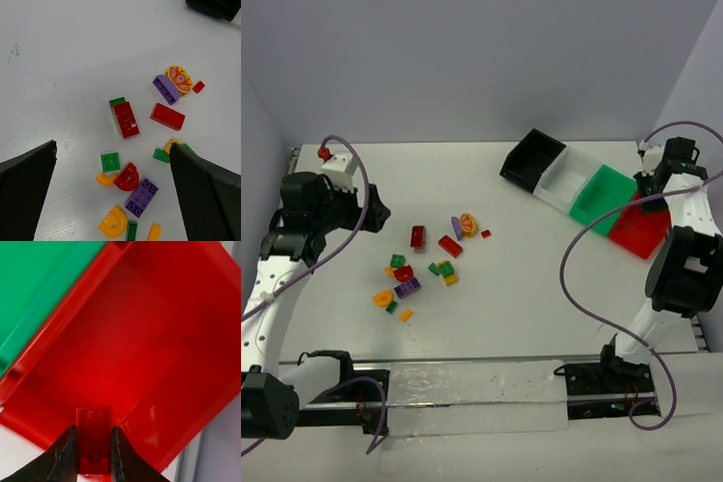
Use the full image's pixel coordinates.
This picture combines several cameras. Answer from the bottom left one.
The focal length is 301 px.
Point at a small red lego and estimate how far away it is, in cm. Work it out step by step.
Position in the image: (94, 432)
Opposite edges: (93, 407), (95, 476)
Apparent size = √((95 - 93)² + (476 - 407)²) = 69 px
Physical size ≈ 3.2 cm
Depth = focal length · physical size / apparent size = 301 · 3.2 / 69 = 14.0 cm
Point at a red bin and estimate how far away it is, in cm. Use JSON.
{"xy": [160, 344], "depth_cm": 24.7}
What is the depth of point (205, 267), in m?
0.169
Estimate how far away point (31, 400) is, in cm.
23.4
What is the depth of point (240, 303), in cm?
17.6
